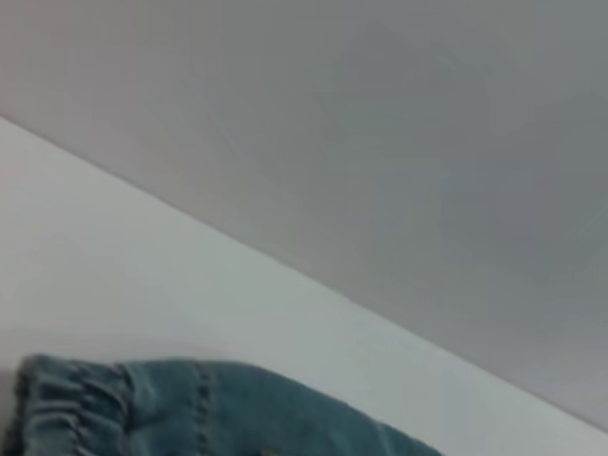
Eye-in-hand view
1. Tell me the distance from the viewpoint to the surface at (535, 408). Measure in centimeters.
73.4 cm
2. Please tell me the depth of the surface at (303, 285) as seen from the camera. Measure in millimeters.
556 mm
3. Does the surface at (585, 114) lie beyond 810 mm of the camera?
No
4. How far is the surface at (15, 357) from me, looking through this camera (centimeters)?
33.5 cm
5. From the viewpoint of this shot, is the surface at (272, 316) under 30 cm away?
No
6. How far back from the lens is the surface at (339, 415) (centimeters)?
44.8 cm
